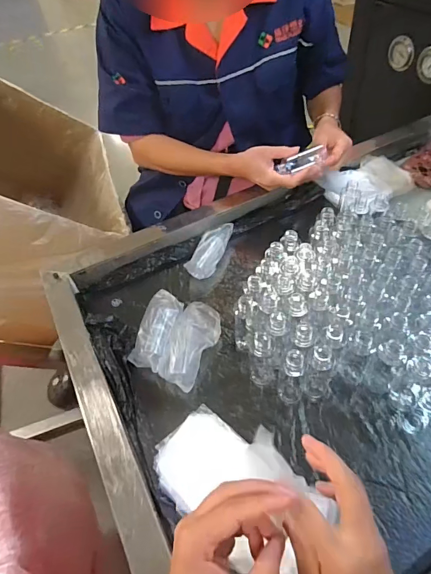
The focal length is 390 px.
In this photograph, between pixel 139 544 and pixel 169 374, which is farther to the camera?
pixel 169 374

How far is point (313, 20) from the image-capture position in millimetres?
653

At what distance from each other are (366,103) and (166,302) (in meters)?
1.004

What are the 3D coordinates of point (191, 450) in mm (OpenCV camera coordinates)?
(-28, 187, 461)

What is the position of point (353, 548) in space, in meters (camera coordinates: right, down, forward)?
(0.099, 0.187, 0.291)

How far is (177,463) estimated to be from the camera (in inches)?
17.73

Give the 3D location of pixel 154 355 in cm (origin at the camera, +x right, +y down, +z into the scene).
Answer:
(-8.1, 9.0, 52.8)

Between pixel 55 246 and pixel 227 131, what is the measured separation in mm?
396

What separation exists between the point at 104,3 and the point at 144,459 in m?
0.712

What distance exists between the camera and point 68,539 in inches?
22.84

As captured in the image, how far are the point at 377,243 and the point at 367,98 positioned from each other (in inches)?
32.47

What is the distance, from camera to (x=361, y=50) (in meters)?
1.111

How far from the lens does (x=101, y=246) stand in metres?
0.648

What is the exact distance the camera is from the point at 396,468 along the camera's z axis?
0.452m

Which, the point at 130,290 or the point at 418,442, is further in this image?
the point at 130,290

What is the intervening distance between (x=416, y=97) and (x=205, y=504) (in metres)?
1.104

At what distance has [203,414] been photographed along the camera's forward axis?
0.494 metres

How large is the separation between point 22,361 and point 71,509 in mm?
636

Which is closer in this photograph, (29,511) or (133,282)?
(29,511)

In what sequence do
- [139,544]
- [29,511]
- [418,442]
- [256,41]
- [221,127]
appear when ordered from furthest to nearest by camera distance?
[221,127]
[256,41]
[29,511]
[418,442]
[139,544]

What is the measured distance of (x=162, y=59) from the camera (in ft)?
2.174

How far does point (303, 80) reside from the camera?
2.382 feet

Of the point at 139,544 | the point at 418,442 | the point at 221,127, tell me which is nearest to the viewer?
the point at 139,544
